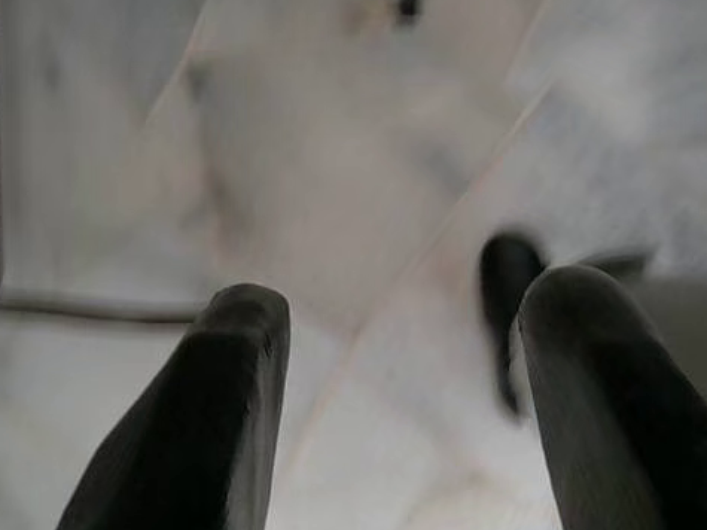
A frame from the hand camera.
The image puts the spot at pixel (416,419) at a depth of 63.2 cm.
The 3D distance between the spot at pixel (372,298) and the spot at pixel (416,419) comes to 13.4 cm.
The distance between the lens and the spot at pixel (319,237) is 63.4 cm.
